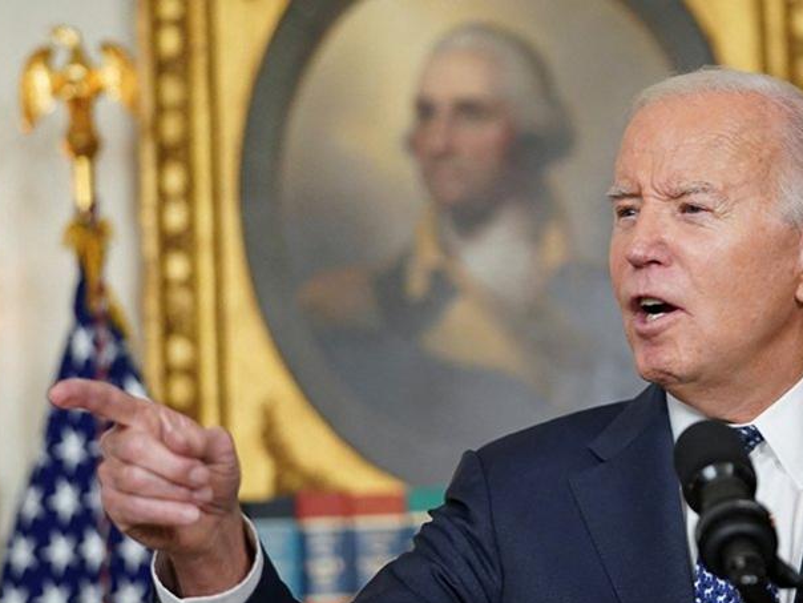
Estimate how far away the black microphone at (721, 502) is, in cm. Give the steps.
Opposite edges: (711, 420), (735, 581)
Actual span across the view ≈ 15.1 cm
Span in the image = √((735 - 711)² + (581 - 420)²) = 163 px
Focal length ≈ 3970 px
Distance = focal length · actual span / span in the image = 3970 · 15.1 / 163 = 367.8 cm
